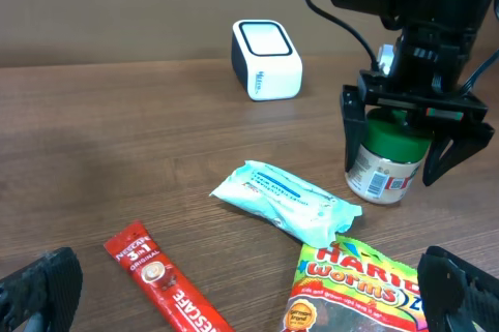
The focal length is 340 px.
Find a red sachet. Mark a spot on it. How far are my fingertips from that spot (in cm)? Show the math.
Where the fingertips would meet: pixel (250, 265), depth: about 9.5 cm
Red sachet: pixel (182, 304), depth: about 24.0 cm
Ahead = object depth - fingertip depth = 24.0 - 9.5 = 14.5 cm
Right of the fingertips: about -5.0 cm
Down from the fingertips: about 8.0 cm
Straight-line distance = sqrt(ahead^2 + right^2 + down^2) = sqrt(14.5^2 + (-5.0)^2 + 8.0^2) = 17.3 cm
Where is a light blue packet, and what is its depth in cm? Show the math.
Pixel: (267, 191)
Edges: (229, 176), (344, 230)
Size in pixels = sqrt((344 - 229)^2 + (230 - 176)^2) = 127 px
Physical size: about 12.0 cm
Depth = focal length * physical size / size in pixels = 340 * 12.0 / 127 = 32.1 cm
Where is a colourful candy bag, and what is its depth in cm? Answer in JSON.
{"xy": [354, 295], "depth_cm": 24.0}
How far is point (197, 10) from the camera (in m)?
0.576
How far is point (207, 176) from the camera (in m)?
0.369
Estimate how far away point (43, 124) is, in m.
0.414
